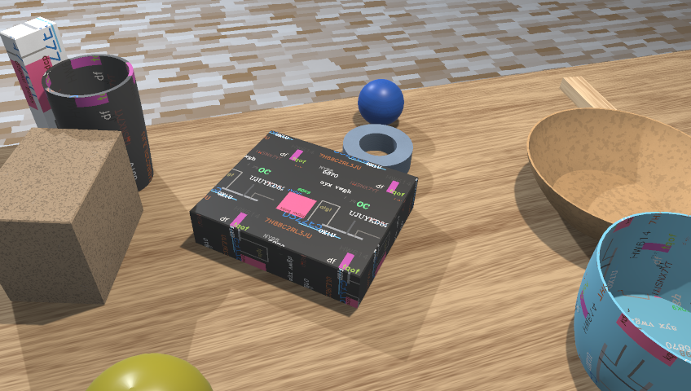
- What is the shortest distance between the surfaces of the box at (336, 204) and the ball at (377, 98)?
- 8 cm.
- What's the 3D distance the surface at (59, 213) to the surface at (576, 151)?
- 40 cm.
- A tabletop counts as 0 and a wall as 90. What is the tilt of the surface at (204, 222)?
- 90°.
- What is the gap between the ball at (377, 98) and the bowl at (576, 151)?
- 12 cm.
